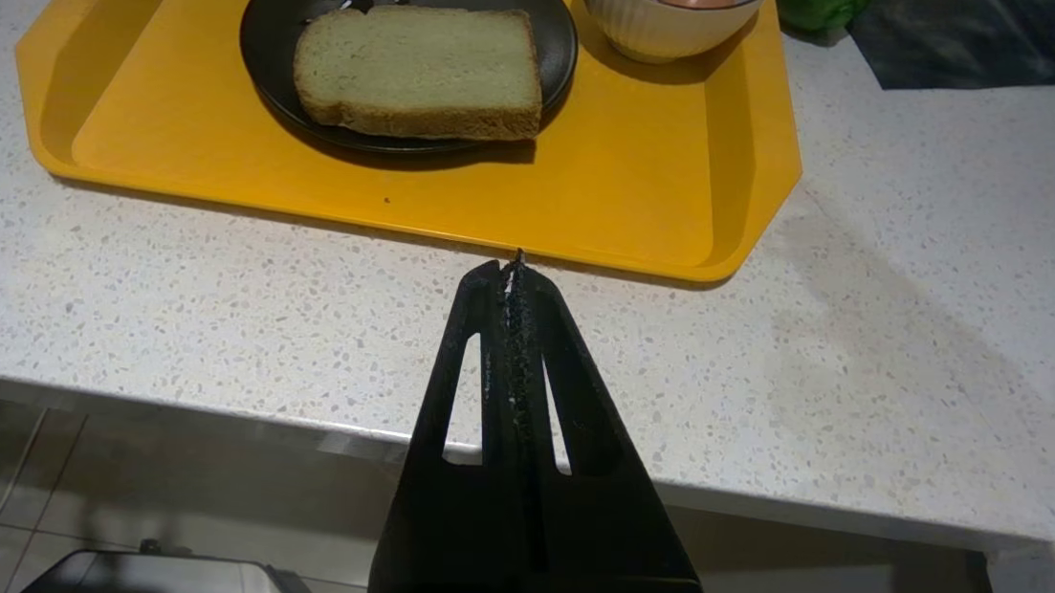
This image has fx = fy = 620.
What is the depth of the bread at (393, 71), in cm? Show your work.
Physical size ≈ 12.8 cm
Edge pixels: (293, 69), (537, 74)
Size in the image = √((537 − 293)² + (74 − 69)²) = 244 px
Distance = focal length × physical size ÷ size in the image = 620 × 12.8 ÷ 244 = 32.5 cm
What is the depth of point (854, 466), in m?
0.27
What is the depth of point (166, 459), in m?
1.02
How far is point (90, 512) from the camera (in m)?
0.97
